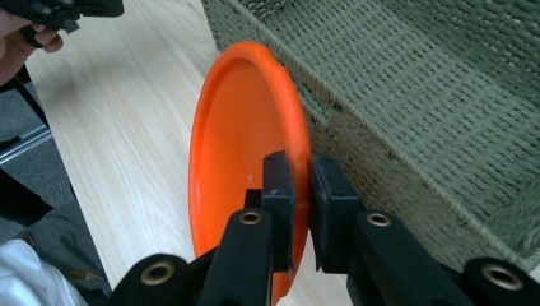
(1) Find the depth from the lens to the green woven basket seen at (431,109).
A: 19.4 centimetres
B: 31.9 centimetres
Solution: B
